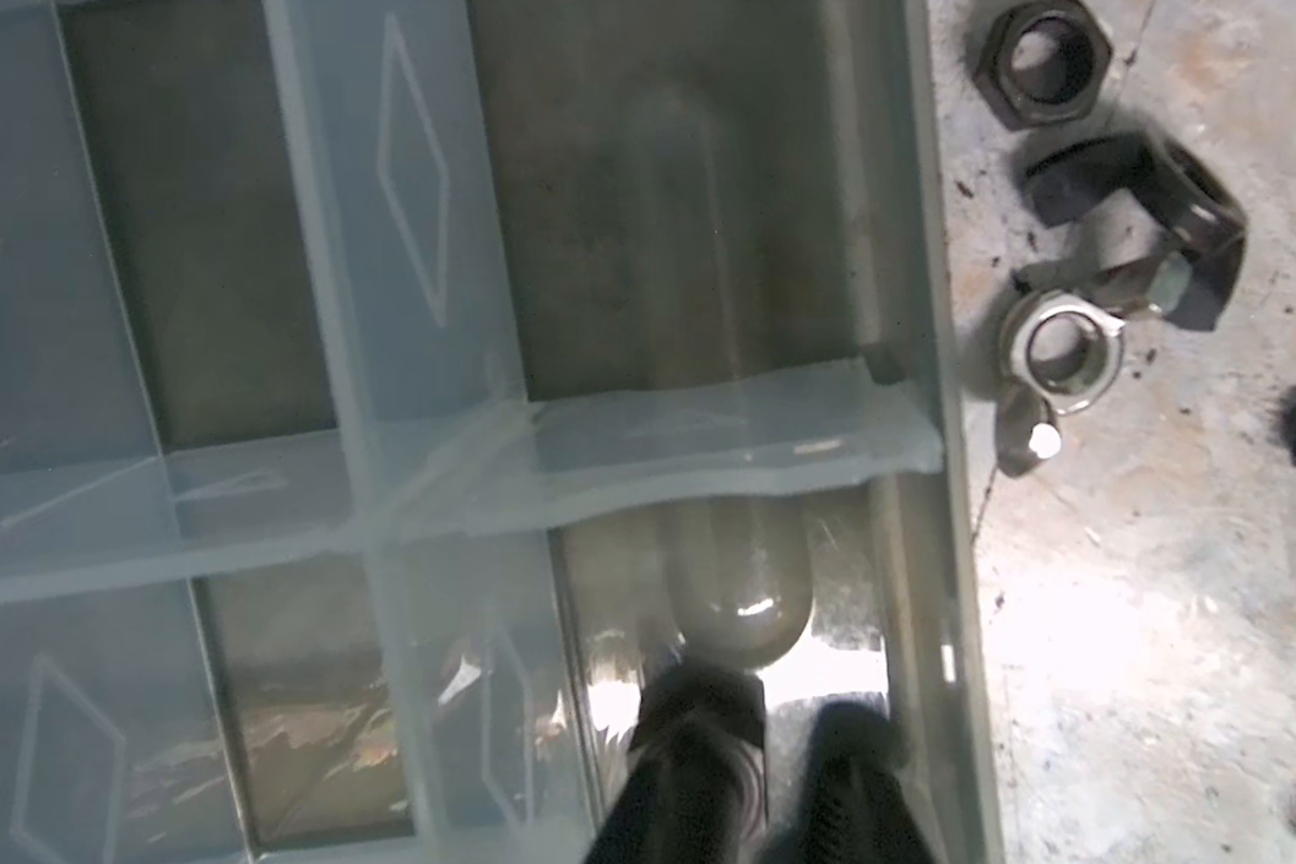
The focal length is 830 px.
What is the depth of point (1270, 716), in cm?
15.2
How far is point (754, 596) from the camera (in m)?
0.149
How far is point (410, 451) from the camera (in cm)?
9.6
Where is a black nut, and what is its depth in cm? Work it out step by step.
Pixel: (1039, 90)
Endpoints: (975, 76), (1112, 50)
Apparent size = sqrt((1112 - 975)**2 + (76 - 50)**2) = 139 px
True size ~ 2.1 cm
Distance = focal length * true size / apparent size = 830 * 2.1 / 139 = 12.5 cm
